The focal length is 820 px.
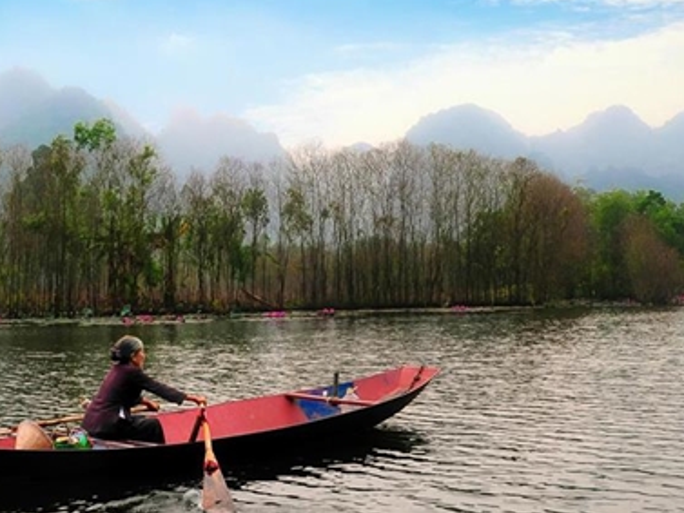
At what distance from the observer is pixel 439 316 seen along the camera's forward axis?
63594mm

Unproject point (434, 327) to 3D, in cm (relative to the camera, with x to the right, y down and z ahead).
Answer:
(563, 432, 4980)

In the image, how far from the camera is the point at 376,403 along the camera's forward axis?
51.8ft

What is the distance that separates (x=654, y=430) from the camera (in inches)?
652

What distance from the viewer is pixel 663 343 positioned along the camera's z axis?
118 ft

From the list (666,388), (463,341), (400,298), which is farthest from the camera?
(400,298)

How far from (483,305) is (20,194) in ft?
141

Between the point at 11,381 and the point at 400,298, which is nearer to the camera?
the point at 11,381

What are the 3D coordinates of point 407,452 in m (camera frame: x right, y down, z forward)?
(1.21, 3.62, 15.05)

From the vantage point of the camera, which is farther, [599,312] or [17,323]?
[599,312]

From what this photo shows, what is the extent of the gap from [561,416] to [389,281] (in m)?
59.5

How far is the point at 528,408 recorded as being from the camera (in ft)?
64.2

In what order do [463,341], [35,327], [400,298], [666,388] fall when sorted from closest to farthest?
[666,388] → [463,341] → [35,327] → [400,298]

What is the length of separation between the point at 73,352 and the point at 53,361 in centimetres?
352

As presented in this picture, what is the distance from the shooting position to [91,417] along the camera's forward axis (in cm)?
1322

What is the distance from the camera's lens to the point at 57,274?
64640 mm

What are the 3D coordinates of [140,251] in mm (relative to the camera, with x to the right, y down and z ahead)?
(-16357, -413, 66507)

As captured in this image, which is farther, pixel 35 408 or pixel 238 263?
pixel 238 263

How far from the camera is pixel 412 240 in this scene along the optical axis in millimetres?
80089

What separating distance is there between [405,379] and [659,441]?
540cm

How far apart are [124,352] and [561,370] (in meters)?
17.4

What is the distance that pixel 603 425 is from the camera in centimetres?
1729

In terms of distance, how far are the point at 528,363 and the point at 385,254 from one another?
163 feet
